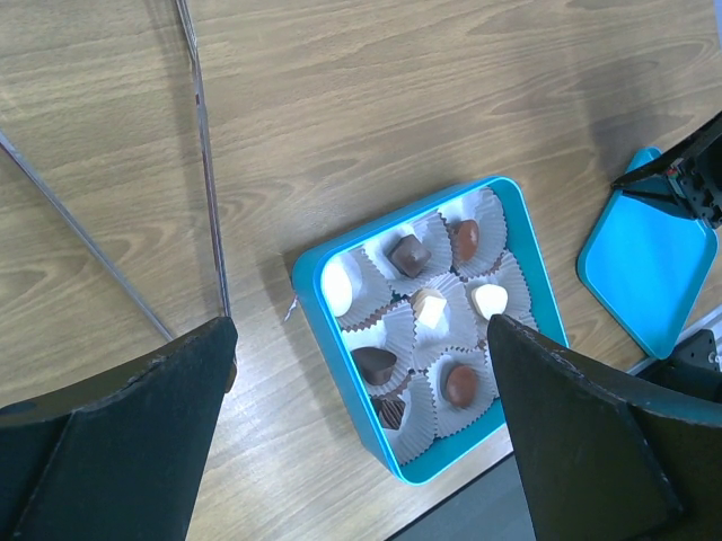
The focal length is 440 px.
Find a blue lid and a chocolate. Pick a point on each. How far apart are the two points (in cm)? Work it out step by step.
Blue lid: pixel (645, 259), depth ≈ 50.6 cm
Chocolate: pixel (410, 254), depth ≈ 35.4 cm
Offset across the image ≈ 28.9 cm
Depth offset = 50.6 - 35.4 = 15.2 cm
Total distance = √(offset across the image² + depth offset²) = √(28.9² + 15.2²) = 32.7 cm
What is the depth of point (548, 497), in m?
0.103
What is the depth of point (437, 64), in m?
0.380
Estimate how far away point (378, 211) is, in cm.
36.1
